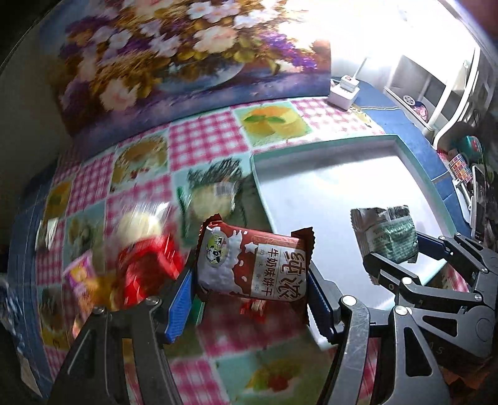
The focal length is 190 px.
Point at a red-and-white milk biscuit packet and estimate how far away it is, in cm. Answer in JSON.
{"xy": [241, 262], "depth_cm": 10.4}
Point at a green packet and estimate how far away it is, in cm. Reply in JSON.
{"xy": [386, 232], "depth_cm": 12.3}
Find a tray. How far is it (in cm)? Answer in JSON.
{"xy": [312, 184], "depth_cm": 24.2}
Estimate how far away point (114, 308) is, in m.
0.133
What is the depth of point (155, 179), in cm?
26.1
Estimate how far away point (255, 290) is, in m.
0.100
